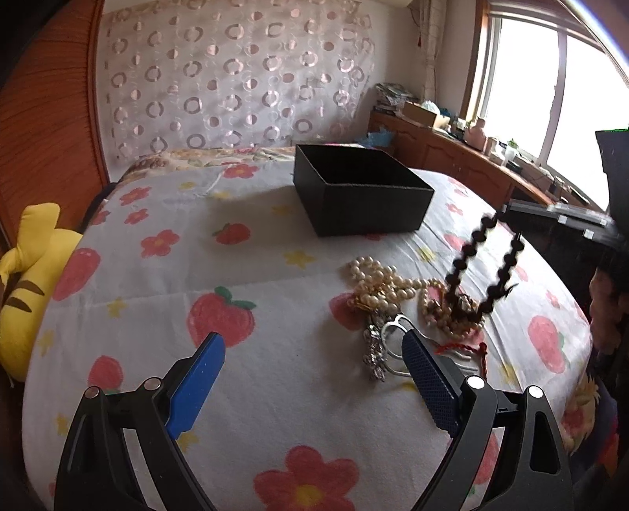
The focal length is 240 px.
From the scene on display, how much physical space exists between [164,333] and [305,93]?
2.105 m

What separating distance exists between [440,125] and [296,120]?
117.9cm

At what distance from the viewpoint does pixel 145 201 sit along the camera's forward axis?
26.0 cm

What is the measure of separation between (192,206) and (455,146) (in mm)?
1595

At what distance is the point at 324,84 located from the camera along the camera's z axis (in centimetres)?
159.6

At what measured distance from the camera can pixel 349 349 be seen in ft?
0.491

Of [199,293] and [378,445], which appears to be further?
[199,293]

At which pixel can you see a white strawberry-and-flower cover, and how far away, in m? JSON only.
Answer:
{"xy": [157, 283], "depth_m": 0.168}

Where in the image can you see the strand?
(507,263)

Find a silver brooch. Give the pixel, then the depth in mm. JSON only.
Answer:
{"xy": [374, 354], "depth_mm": 136}

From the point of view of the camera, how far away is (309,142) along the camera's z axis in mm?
1950

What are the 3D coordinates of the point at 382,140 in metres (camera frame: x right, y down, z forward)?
(0.543, -1.009, 1.686)

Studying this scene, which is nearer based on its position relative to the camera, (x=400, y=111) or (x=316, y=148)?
(x=316, y=148)

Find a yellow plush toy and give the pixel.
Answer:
[28,275]

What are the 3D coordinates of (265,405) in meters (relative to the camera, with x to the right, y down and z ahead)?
(-0.027, 0.077, 0.118)

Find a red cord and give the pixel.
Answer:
(464, 348)

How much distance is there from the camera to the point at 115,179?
4.832ft

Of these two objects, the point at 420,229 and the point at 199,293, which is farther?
the point at 420,229

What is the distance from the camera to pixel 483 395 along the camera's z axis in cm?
5.6

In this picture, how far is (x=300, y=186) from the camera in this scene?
10.95 inches

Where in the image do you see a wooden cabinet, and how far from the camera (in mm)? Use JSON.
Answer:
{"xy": [452, 157], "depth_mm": 1269}

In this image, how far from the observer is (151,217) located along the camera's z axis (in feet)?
0.769

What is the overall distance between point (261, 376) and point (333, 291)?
0.278ft
